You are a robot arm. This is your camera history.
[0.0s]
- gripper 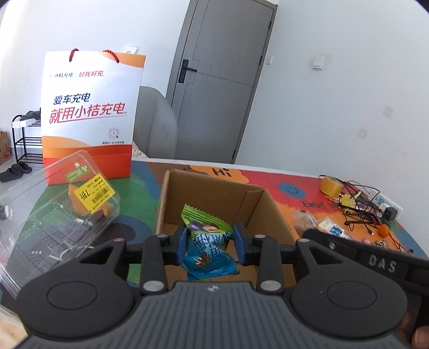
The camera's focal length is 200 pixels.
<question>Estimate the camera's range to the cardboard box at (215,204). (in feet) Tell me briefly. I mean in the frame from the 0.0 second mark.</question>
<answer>1.0 feet from the camera.</answer>
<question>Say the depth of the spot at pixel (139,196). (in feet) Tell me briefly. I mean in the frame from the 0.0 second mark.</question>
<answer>Looks like 1.2 feet.</answer>
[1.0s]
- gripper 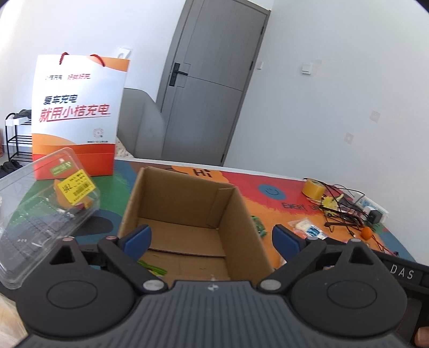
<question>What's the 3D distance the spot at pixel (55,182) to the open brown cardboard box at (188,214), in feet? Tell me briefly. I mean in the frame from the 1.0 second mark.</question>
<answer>Roughly 0.7 feet.</answer>
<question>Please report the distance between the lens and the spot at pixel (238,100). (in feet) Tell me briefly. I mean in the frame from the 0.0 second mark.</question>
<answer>The spot at pixel (238,100) sits about 6.3 feet away.</answer>
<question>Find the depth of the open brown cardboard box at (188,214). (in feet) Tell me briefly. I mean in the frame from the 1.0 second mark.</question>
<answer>Roughly 1.1 feet.</answer>
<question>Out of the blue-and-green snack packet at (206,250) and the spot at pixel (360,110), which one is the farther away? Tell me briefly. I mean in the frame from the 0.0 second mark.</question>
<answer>The farther one is the spot at pixel (360,110).</answer>
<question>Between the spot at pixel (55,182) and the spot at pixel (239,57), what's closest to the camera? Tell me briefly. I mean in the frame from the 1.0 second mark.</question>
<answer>The spot at pixel (55,182), it seems.</answer>
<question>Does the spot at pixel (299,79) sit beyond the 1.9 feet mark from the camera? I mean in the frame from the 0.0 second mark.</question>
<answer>yes</answer>
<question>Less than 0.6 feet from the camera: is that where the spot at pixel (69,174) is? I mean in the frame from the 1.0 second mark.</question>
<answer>no</answer>
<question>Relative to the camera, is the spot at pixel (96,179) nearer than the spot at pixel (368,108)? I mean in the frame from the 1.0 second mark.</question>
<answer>yes</answer>
